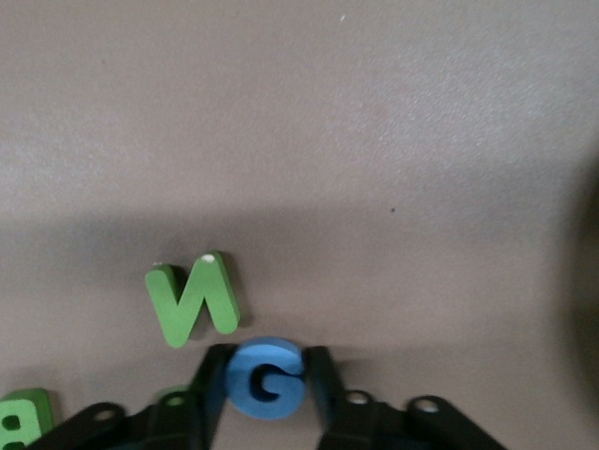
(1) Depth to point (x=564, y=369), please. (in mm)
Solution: 149 millimetres
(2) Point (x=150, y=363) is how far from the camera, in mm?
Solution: 157 millimetres
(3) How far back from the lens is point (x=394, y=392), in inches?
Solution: 6.1 inches
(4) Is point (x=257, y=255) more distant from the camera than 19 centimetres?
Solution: no
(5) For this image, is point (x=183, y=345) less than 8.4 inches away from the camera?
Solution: yes
